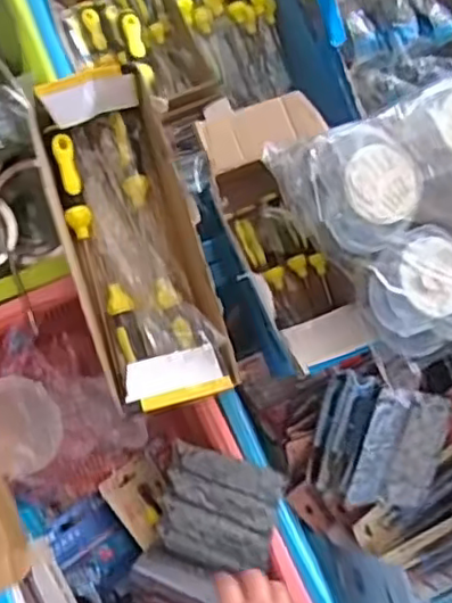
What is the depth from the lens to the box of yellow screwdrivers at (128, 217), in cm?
68.8
